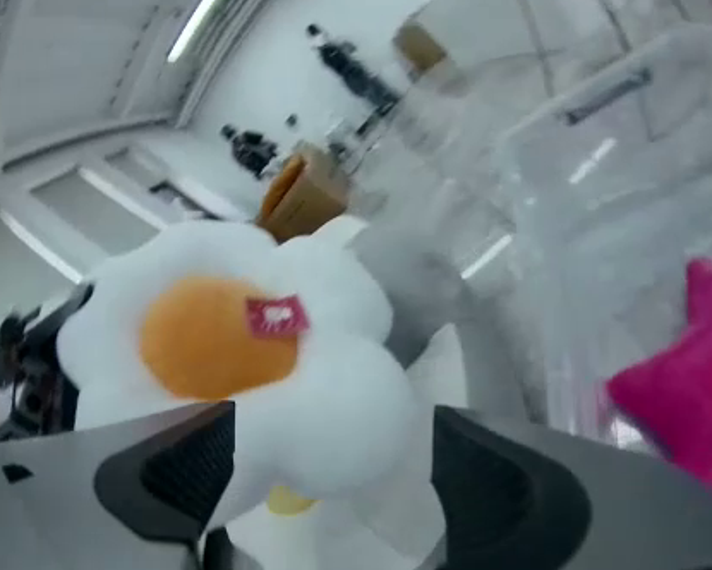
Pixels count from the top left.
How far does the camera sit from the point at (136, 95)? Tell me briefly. Relative to the camera, the point at (136, 95) sits at a depth of 78.0 in.
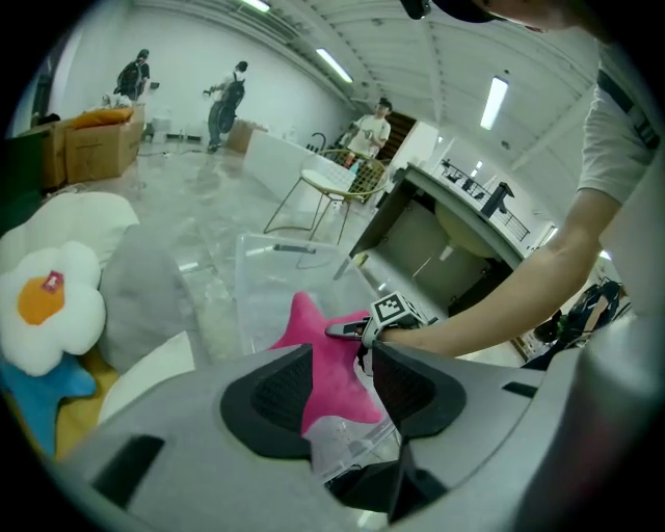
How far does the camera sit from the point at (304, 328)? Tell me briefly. Relative to the camera, the point at (304, 328) sits at a depth of 13.4 in.
